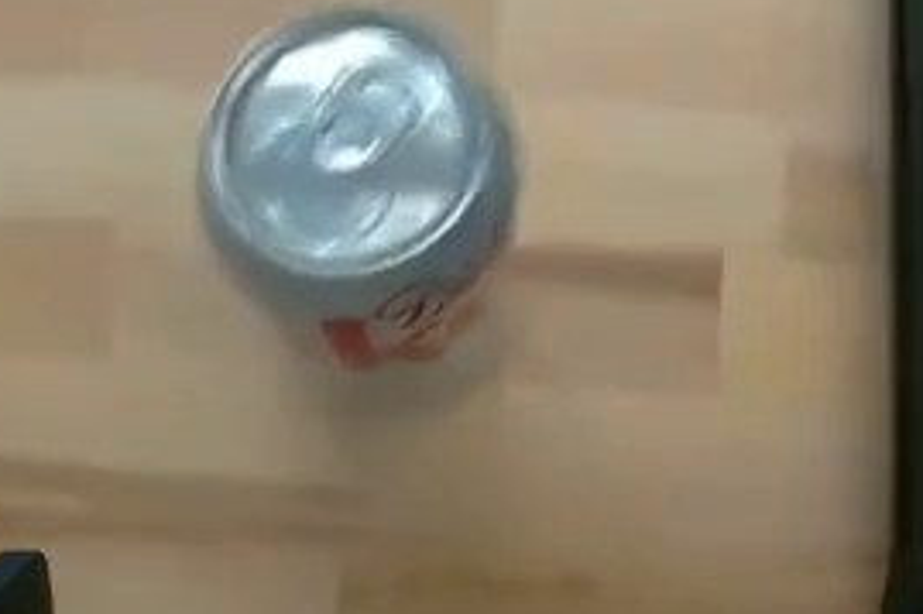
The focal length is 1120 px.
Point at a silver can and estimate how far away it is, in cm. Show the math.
Location: (361, 180)
Opposite edges: (229, 76), (485, 271)
Size in the image = sqrt((485 - 229)^2 + (271 - 76)^2) = 322 px
Real size ≈ 6.2 cm
Depth = focal length * real size / size in the image = 1120 * 6.2 / 322 = 21.6 cm
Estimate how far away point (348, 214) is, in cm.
20.7
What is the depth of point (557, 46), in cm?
34.6
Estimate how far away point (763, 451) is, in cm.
32.3
